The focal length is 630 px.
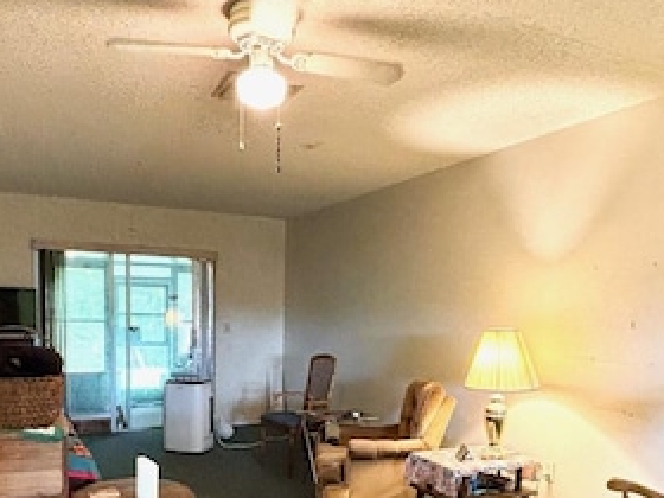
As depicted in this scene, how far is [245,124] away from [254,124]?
6 cm

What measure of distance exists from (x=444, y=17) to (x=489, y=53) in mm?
401

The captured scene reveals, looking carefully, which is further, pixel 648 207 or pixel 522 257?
pixel 522 257

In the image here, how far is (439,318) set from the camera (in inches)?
183

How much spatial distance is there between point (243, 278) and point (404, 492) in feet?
12.4

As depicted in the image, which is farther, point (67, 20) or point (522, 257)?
point (522, 257)

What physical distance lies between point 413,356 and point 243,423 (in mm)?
2837

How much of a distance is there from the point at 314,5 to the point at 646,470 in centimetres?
260

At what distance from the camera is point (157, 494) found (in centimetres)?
227

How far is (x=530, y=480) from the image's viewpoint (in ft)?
11.2

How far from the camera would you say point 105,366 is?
22.3 ft

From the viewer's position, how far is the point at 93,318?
6.88 m

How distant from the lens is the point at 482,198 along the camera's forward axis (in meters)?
4.41

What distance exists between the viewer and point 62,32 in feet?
8.56

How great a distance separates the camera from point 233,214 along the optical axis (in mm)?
6980

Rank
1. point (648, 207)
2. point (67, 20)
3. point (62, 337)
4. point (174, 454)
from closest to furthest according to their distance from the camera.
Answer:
point (67, 20) → point (648, 207) → point (174, 454) → point (62, 337)

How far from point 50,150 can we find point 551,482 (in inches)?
153

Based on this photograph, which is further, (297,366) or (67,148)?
(297,366)

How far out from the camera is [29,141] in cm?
422

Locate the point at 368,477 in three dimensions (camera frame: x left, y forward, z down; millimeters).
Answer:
(-222, 3714, 1423)

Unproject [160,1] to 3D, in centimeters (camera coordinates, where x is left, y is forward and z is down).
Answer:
(60, 237, -82)

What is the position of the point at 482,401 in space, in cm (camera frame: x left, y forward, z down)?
(-101, 416, 105)

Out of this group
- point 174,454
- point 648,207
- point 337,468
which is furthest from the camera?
point 174,454
